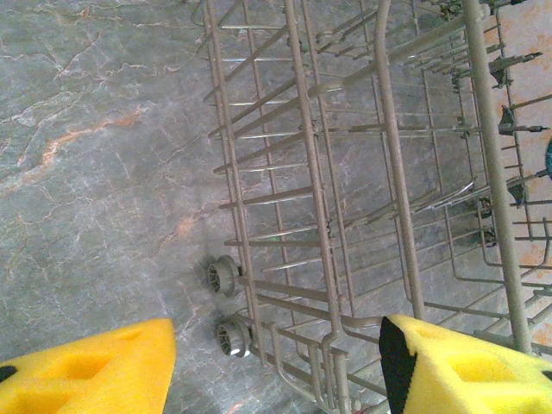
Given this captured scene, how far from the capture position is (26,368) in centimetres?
6.5

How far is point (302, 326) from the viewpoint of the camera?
349mm

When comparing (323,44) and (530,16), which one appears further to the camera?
(530,16)

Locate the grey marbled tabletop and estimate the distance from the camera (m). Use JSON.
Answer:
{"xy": [95, 155], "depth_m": 0.261}

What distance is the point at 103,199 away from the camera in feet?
0.856

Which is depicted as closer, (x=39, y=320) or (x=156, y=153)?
(x=39, y=320)

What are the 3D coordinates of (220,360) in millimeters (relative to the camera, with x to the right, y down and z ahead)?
(-46, 136, 300)

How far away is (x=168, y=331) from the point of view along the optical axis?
0.091m

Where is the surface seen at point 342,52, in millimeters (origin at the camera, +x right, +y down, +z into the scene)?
(89, -195, 422)

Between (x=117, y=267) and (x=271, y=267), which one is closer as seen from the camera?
(x=117, y=267)

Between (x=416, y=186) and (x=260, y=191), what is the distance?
0.263 meters

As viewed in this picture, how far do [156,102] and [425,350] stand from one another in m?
0.285

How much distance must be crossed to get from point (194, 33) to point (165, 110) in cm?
8.5

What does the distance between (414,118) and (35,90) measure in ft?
1.519

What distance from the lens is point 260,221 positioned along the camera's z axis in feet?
1.105

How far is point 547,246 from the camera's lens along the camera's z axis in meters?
0.565

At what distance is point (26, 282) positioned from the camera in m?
0.230

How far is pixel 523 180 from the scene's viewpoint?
49.5 cm
